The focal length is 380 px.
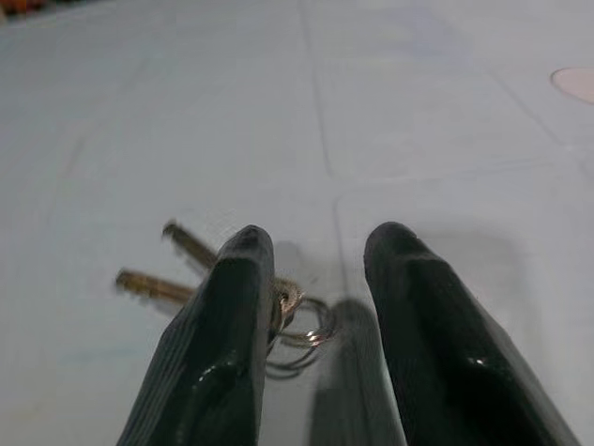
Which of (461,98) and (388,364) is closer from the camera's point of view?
(388,364)

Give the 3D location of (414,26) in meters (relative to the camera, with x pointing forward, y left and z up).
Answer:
(0.281, -0.087, 0.146)

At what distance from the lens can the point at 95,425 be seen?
0.315 ft

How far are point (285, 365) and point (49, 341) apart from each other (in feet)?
0.230

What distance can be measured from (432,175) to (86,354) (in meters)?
0.140

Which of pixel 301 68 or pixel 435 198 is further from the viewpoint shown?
pixel 301 68

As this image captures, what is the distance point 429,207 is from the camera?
0.146 meters

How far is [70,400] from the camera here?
0.100 metres

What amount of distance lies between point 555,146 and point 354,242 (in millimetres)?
116

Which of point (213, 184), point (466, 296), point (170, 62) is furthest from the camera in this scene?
point (170, 62)

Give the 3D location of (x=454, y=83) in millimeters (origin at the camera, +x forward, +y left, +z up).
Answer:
(217, -91, 80)

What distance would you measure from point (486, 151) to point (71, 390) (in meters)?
0.179

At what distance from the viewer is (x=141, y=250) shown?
0.131 m

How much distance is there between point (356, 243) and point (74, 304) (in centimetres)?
9.3

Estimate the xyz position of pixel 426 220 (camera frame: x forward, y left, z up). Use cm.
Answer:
(14.1, -4.8, 0.1)

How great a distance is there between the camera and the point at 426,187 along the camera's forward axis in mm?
154

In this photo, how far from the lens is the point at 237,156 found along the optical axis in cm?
17.0

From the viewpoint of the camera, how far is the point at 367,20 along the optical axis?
291 mm

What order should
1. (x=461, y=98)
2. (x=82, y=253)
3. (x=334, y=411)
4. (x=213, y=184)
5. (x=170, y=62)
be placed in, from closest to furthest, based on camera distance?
(x=334, y=411)
(x=82, y=253)
(x=213, y=184)
(x=461, y=98)
(x=170, y=62)

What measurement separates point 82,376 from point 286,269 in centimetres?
6.5

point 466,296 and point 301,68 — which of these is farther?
point 301,68

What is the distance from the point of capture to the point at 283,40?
26.3 cm

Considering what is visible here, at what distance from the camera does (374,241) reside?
0.104 metres
